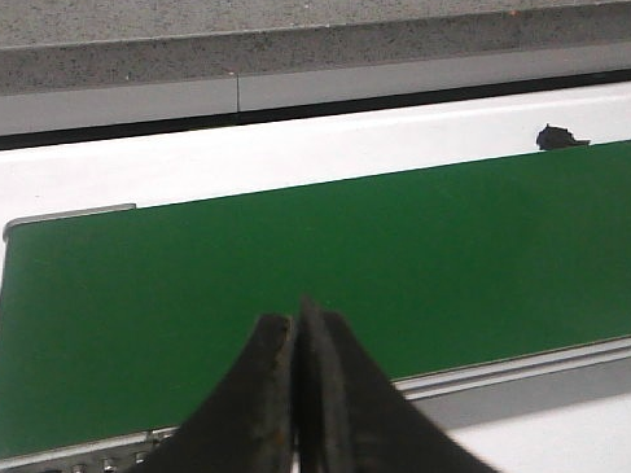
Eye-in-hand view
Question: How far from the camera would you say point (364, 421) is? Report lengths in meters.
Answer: 0.072

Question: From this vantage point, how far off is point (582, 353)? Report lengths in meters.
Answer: 0.349

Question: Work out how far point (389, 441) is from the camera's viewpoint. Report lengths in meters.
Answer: 0.068

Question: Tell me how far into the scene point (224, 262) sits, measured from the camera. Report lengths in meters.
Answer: 0.373

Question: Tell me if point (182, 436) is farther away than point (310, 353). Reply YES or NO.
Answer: NO.

